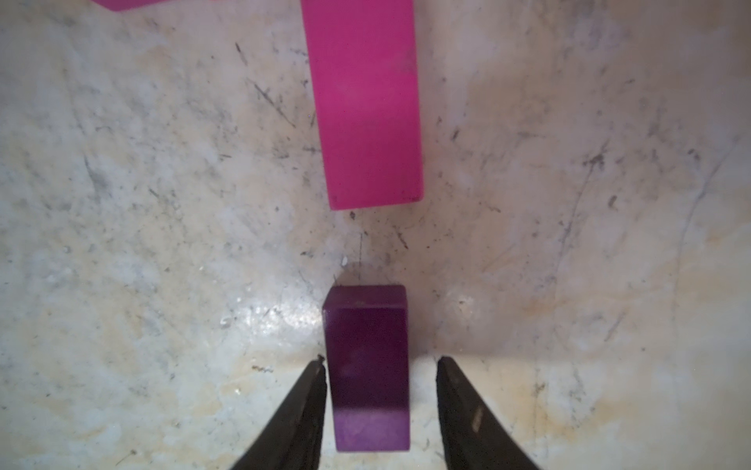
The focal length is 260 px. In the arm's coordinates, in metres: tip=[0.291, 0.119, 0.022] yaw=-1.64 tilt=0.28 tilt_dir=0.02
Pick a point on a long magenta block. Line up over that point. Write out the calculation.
Long magenta block: at (365, 102)
Spot straight below the gripper: (378, 382)
Error right in the image ~ -0.004 m
Error up in the image ~ 0.088 m
Image right, in the arm's axes = (cos(yaw), sin(yaw)) = (cos(-1.64), sin(-1.64)) = (-0.069, -0.998)
Image up, in the arm's axes = (-sin(yaw), cos(yaw)) = (0.998, -0.069)
Move = error right * image right + error up * image up = -0.004 * (-0.069, -0.998) + 0.088 * (0.998, -0.069) = (0.088, -0.002) m
New position = tip + move = (0.291, 0.119) + (0.088, -0.002) = (0.379, 0.117) m
Distance to move = sqrt(0.088**2 + (-0.002)**2) = 0.088 m
Lined up to begin with (within 0.02 m)? 0.088 >= 0.02, so no
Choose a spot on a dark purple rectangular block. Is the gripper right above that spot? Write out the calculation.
Dark purple rectangular block: at (365, 346)
Spot straight below the gripper: (378, 382)
Error right in the image ~ -0.004 m
Error up in the image ~ 0.017 m
Image right, in the arm's axes = (cos(yaw), sin(yaw)) = (cos(-1.64), sin(-1.64)) = (-0.069, -0.998)
Image up, in the arm's axes = (-sin(yaw), cos(yaw)) = (0.998, -0.069)
Move = error right * image right + error up * image up = -0.004 * (-0.069, -0.998) + 0.017 * (0.998, -0.069) = (0.017, 0.003) m
New position = tip + move = (0.291, 0.119) + (0.017, 0.003) = (0.308, 0.122) m
Distance to move = sqrt(0.017**2 + 0.003**2) = 0.017 m
Lined up (within 0.02 m)? 0.017 < 0.02, so yes
